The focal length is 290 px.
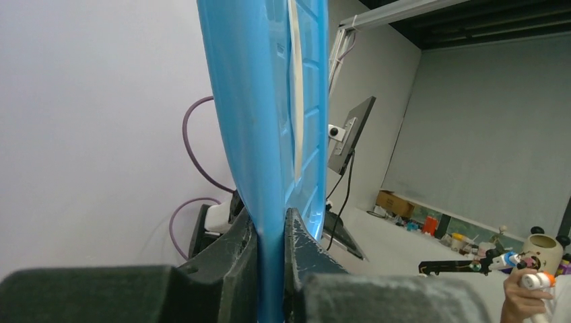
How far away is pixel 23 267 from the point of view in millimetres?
591

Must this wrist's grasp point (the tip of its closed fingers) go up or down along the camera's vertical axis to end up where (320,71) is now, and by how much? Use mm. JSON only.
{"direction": "up", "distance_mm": 102}

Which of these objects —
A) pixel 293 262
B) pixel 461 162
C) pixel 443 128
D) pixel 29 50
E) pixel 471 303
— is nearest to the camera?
pixel 471 303

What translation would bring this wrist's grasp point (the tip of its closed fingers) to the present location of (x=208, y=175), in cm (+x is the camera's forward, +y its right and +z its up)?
(62.7, -21.0, -0.7)

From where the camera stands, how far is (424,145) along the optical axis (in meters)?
3.020

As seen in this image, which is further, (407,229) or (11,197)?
(407,229)

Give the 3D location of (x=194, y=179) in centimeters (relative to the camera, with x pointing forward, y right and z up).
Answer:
(75.5, -24.8, -3.8)

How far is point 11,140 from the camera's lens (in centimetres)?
54.3

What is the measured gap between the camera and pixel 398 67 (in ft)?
10.045

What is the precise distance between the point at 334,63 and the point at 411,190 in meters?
2.558

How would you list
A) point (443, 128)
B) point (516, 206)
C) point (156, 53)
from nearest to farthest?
point (156, 53), point (516, 206), point (443, 128)

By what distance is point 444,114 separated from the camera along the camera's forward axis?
2.940 meters

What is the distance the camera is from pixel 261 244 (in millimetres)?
112

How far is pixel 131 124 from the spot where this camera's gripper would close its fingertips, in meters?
0.630

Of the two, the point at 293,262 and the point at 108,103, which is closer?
the point at 293,262

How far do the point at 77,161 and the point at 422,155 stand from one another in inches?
119.42

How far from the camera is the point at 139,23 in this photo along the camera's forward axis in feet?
2.141

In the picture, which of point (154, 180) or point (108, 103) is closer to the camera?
point (108, 103)

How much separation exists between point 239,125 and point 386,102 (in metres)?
3.196

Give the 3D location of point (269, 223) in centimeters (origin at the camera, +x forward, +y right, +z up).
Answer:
(11.1, -0.8, -2.2)

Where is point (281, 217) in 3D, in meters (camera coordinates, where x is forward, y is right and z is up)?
(0.113, -0.003, -0.021)

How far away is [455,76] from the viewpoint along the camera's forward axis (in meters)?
2.941

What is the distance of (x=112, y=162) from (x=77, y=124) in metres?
0.103

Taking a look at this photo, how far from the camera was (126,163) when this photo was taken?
0.657 meters

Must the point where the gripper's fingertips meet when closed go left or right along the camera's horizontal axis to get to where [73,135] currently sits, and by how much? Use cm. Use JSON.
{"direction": "left", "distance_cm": 43.9}

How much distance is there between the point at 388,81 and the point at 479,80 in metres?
0.831

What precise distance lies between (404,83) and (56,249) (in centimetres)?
327.7
